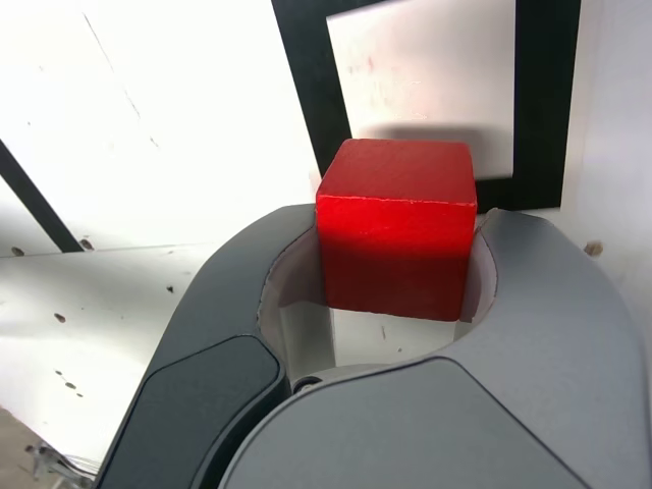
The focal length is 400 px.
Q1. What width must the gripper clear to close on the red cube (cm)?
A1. About 3.9 centimetres.

